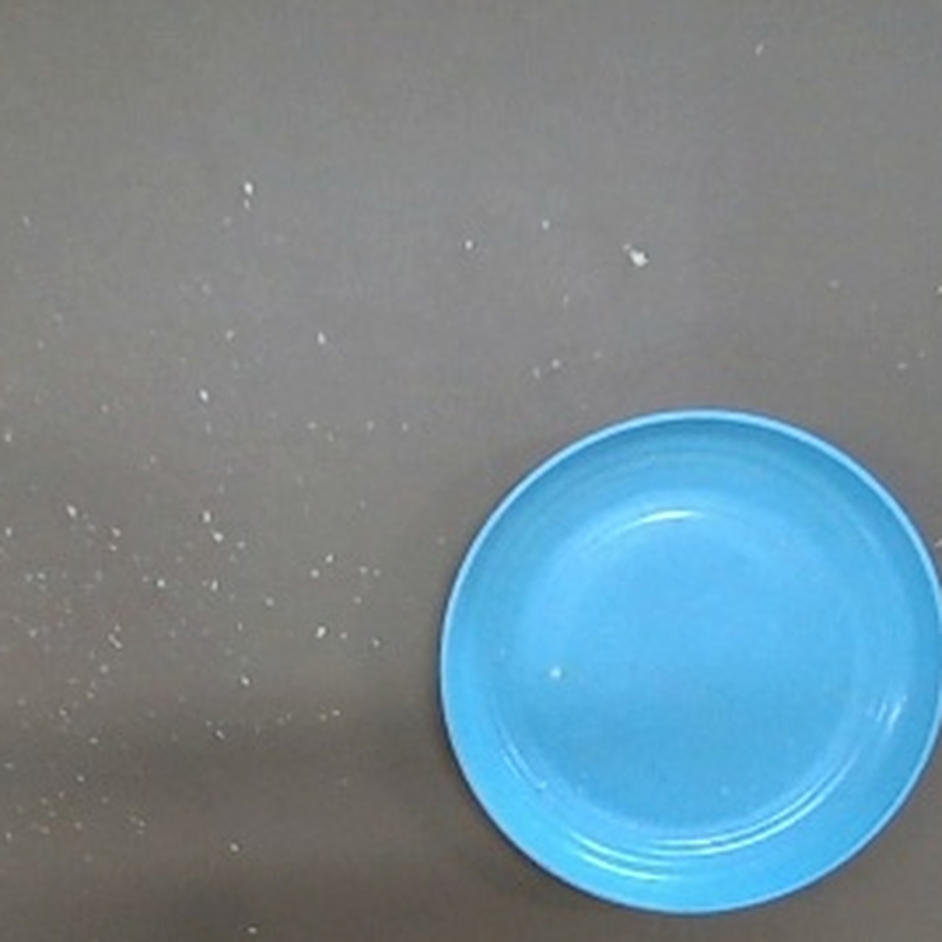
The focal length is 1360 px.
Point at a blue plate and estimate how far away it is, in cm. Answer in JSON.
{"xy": [698, 632], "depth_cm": 54.0}
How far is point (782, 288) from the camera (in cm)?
53.5
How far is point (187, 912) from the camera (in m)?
0.56
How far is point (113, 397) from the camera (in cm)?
53.9
